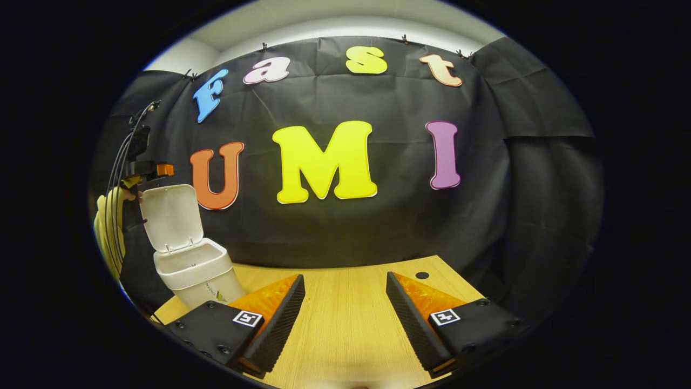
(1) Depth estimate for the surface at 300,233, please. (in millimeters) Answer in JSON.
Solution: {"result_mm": 635}
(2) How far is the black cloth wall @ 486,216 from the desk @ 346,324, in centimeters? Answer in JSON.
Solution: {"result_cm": 81.9}
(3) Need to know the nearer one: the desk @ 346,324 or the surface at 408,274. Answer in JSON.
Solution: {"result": "desk @ 346,324"}
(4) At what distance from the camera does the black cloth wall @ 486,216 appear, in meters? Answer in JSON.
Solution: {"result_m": 0.653}
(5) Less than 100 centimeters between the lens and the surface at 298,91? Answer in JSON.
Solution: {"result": true}
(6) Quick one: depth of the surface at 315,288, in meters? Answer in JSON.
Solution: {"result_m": 0.548}
